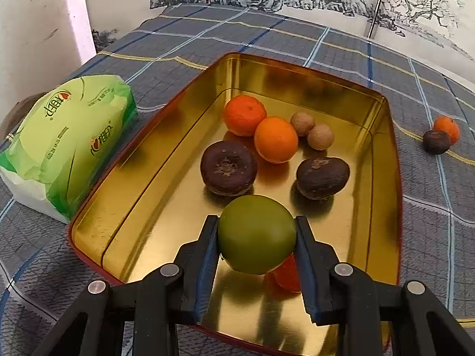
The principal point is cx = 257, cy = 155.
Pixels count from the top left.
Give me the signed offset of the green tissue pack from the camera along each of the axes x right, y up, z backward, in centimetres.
(-13.6, 1.4, -14.2)
